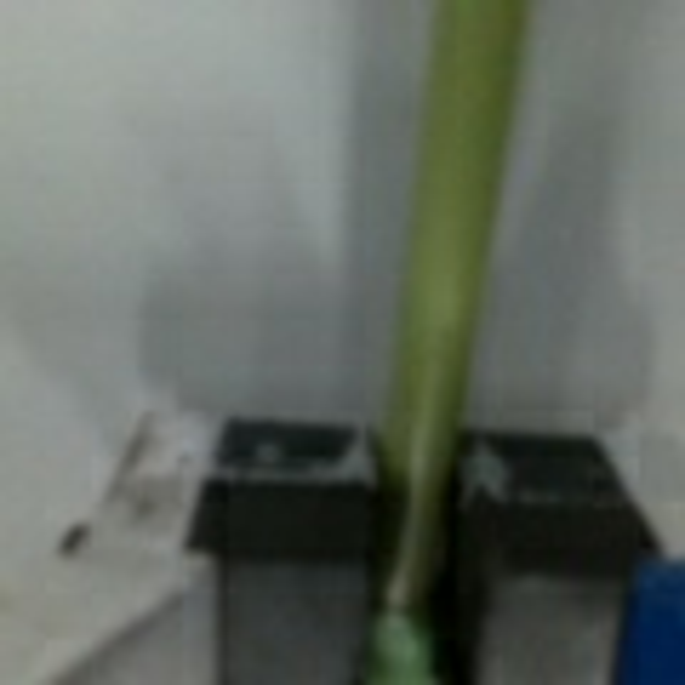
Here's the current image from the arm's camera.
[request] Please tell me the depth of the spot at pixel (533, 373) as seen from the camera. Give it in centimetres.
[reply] 6.2 centimetres
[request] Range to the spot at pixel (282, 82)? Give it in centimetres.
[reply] 5.2 centimetres
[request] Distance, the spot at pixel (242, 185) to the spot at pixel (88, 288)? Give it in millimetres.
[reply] 13 millimetres
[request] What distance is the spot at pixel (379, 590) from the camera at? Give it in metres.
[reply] 0.059 metres
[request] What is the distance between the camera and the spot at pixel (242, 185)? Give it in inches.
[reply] 2.2 inches
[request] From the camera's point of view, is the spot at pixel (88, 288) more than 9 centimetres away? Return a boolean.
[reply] False
